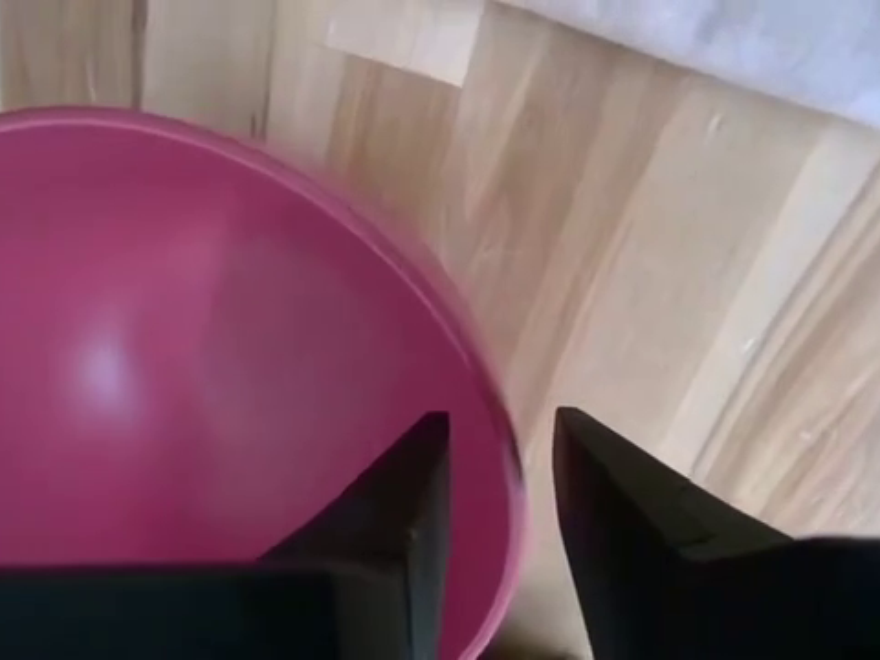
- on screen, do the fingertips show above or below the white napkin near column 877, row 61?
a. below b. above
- a. below
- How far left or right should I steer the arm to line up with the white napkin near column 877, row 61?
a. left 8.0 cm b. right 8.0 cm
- b. right 8.0 cm
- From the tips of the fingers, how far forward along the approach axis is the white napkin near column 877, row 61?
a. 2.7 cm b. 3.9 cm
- b. 3.9 cm
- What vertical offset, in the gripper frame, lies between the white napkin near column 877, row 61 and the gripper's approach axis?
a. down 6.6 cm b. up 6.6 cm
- b. up 6.6 cm
